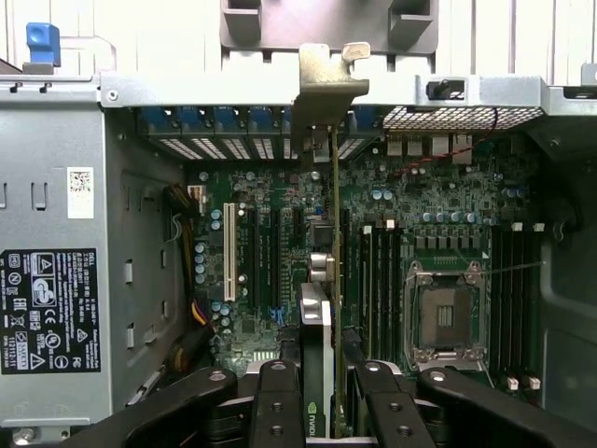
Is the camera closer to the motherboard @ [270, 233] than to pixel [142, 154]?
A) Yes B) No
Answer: B)
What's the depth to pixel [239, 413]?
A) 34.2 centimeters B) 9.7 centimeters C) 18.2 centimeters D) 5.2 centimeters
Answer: B)
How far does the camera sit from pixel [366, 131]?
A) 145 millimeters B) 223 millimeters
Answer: B)
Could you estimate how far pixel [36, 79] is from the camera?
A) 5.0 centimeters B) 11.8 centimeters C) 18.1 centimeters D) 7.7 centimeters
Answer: C)
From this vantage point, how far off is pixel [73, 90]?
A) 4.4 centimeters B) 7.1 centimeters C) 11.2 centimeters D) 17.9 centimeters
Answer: D)
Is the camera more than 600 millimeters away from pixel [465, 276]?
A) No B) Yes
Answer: A)
